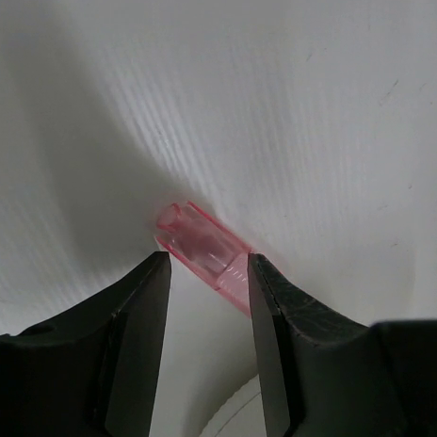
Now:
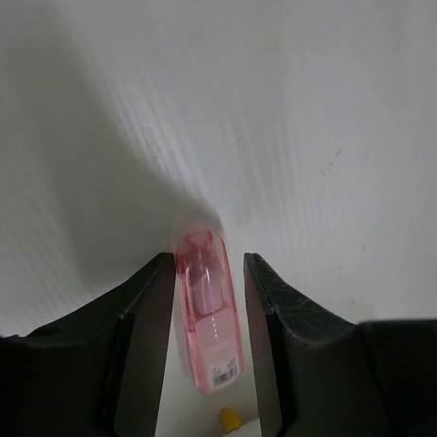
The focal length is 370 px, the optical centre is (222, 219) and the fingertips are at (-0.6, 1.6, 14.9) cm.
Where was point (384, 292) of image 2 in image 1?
[424, 237]
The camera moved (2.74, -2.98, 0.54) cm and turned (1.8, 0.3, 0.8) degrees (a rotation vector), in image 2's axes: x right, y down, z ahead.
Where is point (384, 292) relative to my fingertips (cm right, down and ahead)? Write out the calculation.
In image 1: (424, 237)
Lens distortion: small
Without the rotation = (424, 237) rotated by (-1.8, -0.3, -0.8) degrees = (422, 246)
Parallax in y = 246 - 292 = -46 px
Pixels from centre = 246 - 219 = 27 px
Depth = (focal length * move down - pixels from centre * move ahead) / parallax = (370 * (-2.98) - 27 * 0.54) / (-46) = (-1102.6 - 14.58) / (-46) = -1117.18 / (-46) = 24.3 cm
Right of the camera ~ 10.8 cm
Down from the camera ~ 4.8 cm
From the fingertips = (right, down, depth) - fingertips = (10.8, 4.8, 24.3) - (-0.6, 1.6, 14.9) = (11.4, 3.2, 9.4) cm
Between the fingers? no
